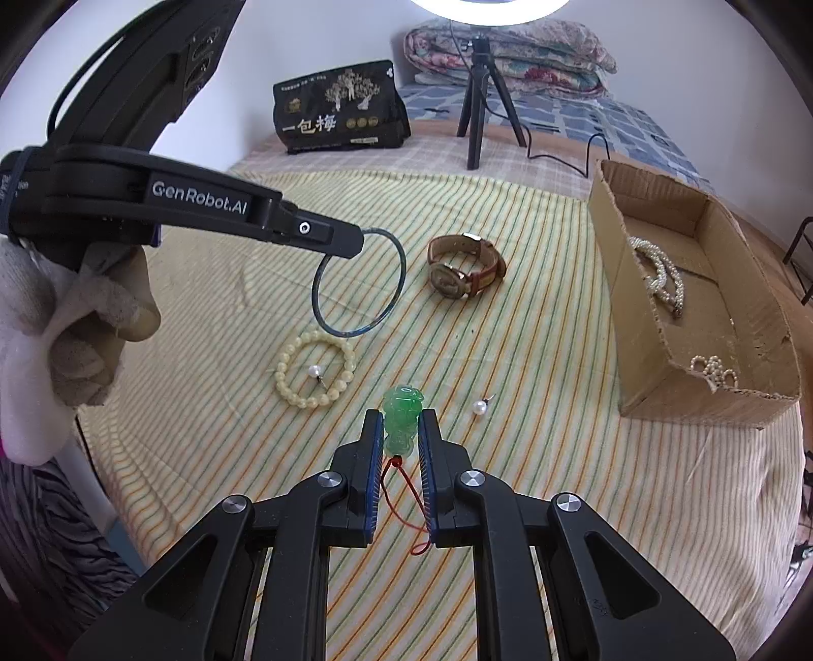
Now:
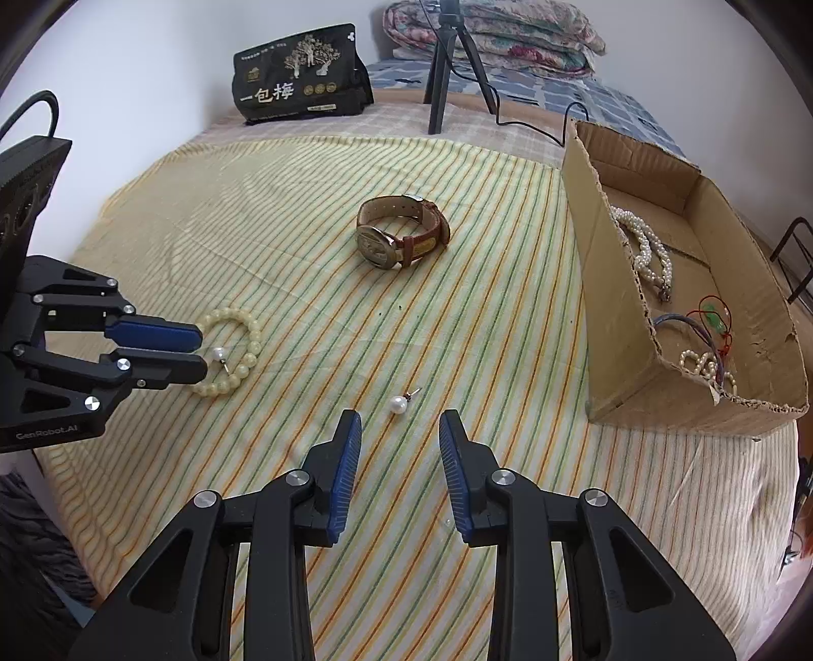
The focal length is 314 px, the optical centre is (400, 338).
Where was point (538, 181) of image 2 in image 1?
[570, 216]
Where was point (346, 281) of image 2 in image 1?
[424, 309]
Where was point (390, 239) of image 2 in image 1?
[461, 275]
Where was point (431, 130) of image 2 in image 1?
[470, 165]
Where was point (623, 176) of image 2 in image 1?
[641, 206]
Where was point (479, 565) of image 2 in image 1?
hidden
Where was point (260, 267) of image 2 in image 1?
[341, 295]
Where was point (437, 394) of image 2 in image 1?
[508, 398]
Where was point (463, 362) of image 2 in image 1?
[525, 373]
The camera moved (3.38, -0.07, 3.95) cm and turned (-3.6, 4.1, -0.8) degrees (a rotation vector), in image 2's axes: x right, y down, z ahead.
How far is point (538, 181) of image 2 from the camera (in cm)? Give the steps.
Match in image 1: (570, 216)
Lens distortion: too large to triangulate
Depth ≈ 23.8 cm
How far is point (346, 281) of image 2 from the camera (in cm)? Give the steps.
Match in image 1: (424, 309)
Lens distortion: small
With the camera's turn undone = (424, 309) rotated by (3.6, -4.1, 0.8) degrees = (402, 289)
Disparity in x = 402 - 346 = 56 px
Pixels from centre = 402 - 400 = 2 px
Depth = (focal length × move right - pixels from centre × move ahead) / disparity = (314 × 3.38 - 2 × 3.95) / 56 = (1061.32 - 7.9) / 56 = 1053.42 / 56 = 18.8 cm
